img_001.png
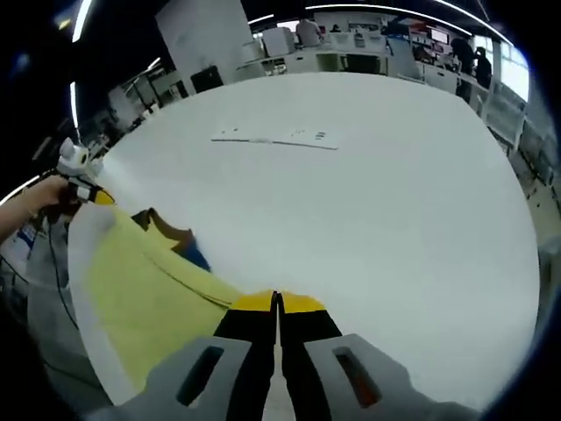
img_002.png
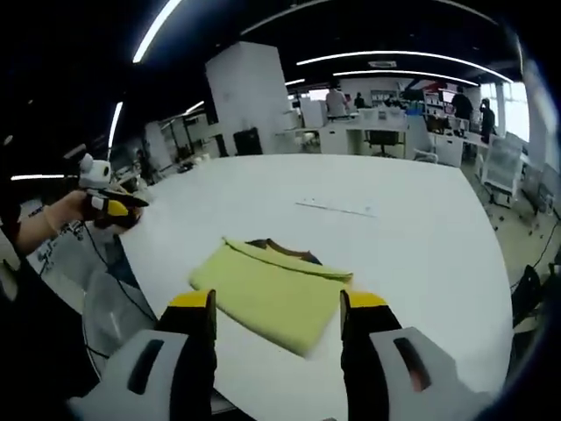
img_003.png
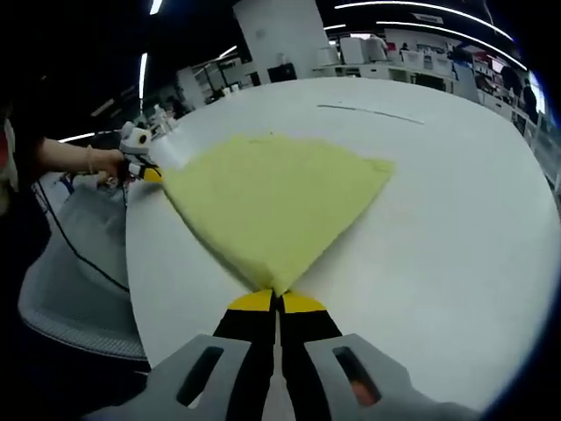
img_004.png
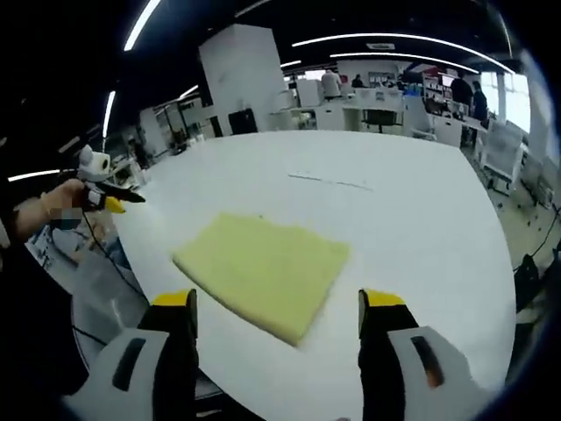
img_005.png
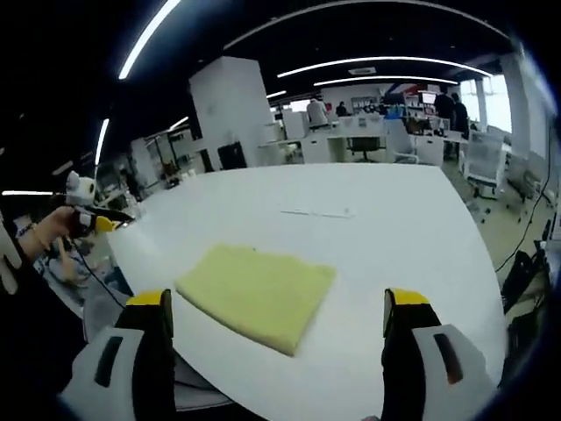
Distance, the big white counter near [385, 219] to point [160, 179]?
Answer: ~637.4 centimetres.
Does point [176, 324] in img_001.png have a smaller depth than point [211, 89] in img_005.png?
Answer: Yep.
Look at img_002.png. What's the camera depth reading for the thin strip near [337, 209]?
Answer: ~58.0 centimetres.
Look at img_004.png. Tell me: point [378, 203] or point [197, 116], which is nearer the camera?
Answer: Point [378, 203].
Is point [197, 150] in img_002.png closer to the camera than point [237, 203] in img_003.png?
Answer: Nope.
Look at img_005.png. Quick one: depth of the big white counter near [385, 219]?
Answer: ~50.7 centimetres.
